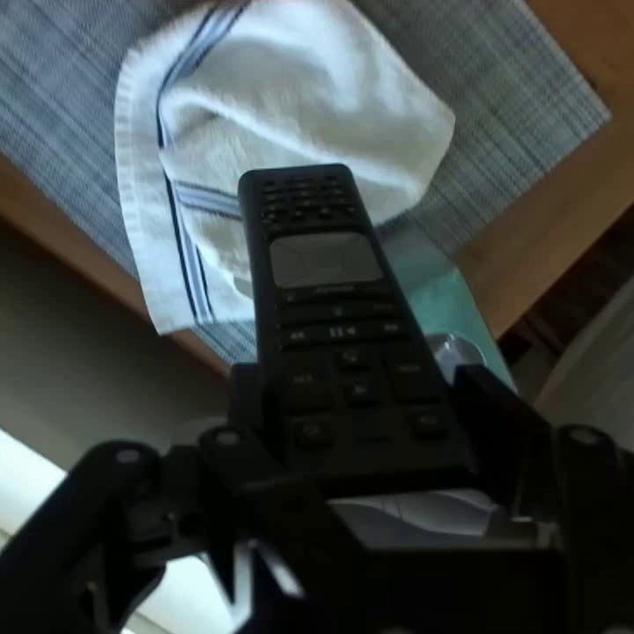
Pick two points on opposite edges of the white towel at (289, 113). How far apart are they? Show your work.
Real size ≈ 22.2 cm
Edge pixels: (126, 228), (388, 44)
Size in pixels = √((388 - 126)² + (228 - 44)²) = 320 px
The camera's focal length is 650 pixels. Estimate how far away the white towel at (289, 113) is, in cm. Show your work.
Distance = focal length · real size / size in pixels = 650 · 22.2 / 320 = 45.1 cm
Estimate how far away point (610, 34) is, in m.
0.44
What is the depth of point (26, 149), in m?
0.48
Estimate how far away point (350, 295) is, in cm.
18.3
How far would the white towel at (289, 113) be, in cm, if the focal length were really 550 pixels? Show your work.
Distance = focal length · real size / size in pixels = 550 · 22.2 / 320 = 38.2 cm
